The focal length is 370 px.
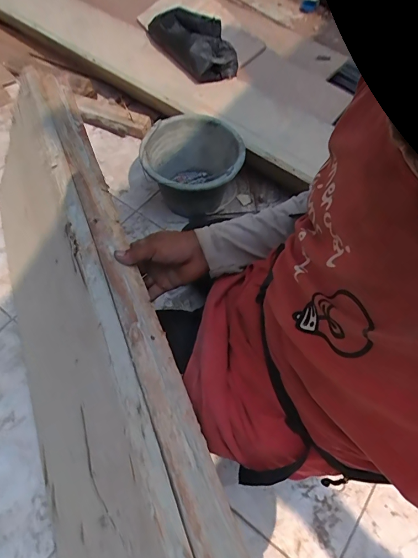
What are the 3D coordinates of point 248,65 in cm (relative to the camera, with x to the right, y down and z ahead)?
(11.7, -63.0, 110.7)

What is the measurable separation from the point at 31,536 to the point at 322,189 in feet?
2.367

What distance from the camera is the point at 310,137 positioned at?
103.6 cm

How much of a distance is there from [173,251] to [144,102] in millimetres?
1010

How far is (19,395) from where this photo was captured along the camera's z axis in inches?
29.23

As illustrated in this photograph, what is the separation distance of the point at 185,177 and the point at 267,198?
230mm

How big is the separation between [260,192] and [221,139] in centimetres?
17.6

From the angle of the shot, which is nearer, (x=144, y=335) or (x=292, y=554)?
(x=144, y=335)

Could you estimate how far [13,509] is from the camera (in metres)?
0.641

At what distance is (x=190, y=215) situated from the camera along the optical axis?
0.989 m

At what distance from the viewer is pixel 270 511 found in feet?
2.166

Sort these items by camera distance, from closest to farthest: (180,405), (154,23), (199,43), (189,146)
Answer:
1. (180,405)
2. (189,146)
3. (199,43)
4. (154,23)

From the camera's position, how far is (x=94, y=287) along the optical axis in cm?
48.9

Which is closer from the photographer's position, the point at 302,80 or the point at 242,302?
the point at 242,302

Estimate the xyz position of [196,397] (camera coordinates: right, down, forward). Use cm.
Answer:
(-1.7, 15.6, 47.8)

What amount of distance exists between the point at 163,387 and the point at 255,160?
29.77 inches

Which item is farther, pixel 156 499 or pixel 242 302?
pixel 242 302

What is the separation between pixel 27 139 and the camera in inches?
28.47

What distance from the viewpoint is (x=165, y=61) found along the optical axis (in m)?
1.158

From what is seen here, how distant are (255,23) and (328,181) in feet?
3.531

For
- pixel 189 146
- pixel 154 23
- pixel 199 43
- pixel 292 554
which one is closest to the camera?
pixel 292 554

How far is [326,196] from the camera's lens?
1.023 ft

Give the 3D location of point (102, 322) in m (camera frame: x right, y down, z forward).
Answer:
(-0.134, 0.055, 0.465)
